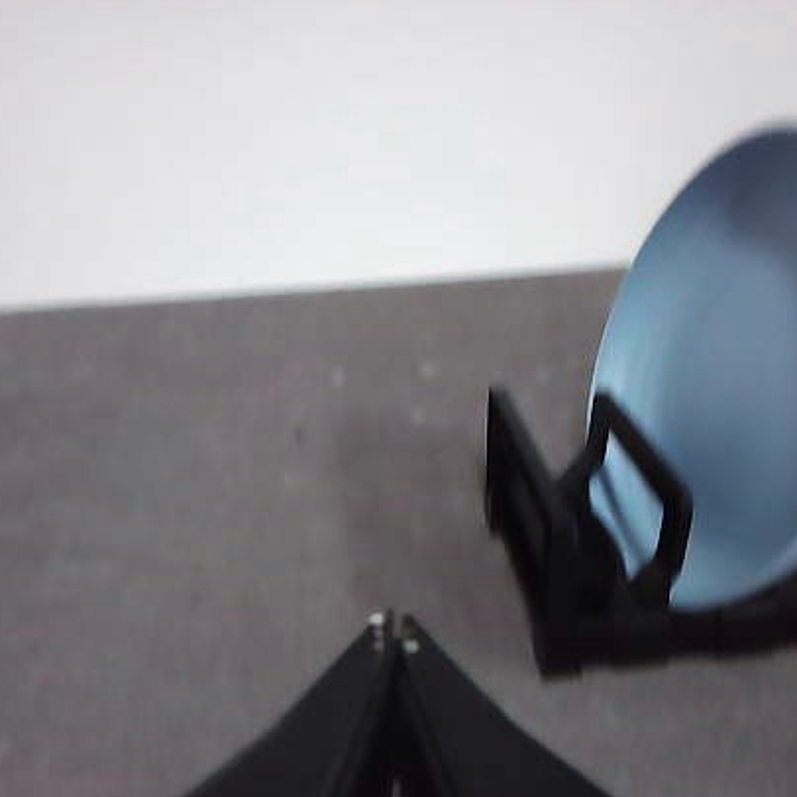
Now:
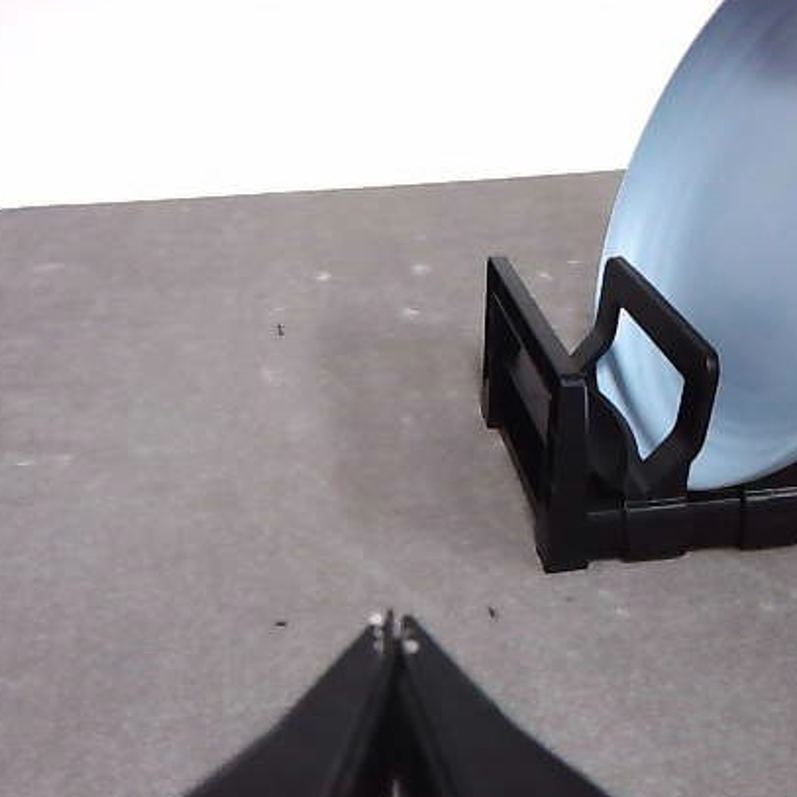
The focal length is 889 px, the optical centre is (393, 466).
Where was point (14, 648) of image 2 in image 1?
[68, 753]
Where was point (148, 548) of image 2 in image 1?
[184, 655]
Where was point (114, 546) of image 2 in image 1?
[154, 653]
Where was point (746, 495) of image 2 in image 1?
[723, 613]
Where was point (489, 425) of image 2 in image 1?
[492, 534]
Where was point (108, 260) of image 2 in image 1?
[139, 362]
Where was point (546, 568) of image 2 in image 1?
[543, 674]
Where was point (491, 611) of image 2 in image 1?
hidden
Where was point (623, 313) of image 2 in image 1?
[611, 437]
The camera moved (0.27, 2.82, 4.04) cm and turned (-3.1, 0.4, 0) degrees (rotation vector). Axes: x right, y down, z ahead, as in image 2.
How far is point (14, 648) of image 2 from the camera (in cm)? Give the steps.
Match in image 1: (68, 753)
Lens distortion: small
With the camera's turn undone = (68, 753) rotated by (3.1, -0.4, 0) degrees = (66, 701)
Disparity in y = 701 - 648 = 53 px
Pixels from centre = 701 - 466 = 235 px
Depth = (focal length * move down - pixels from centre * move ahead) / disparity = (889 * 2.82 - 235 * 4.04) / 53 = (2506.98 - 949.4) / 53 = 1557.58 / 53 = 29.4 cm
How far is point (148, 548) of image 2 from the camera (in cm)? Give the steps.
Match in image 1: (184, 655)
Lens distortion: small
With the camera's turn undone = (184, 655) rotated by (3.1, -0.4, 0) degrees = (180, 606)
Disparity in y = 606 - 548 = 58 px
Pixels from centre = 606 - 466 = 140 px
Depth = (focal length * move down - pixels from centre * move ahead) / disparity = (889 * 2.82 - 140 * 4.04) / 58 = (2506.98 - 565.6) / 58 = 1941.38 / 58 = 33.5 cm
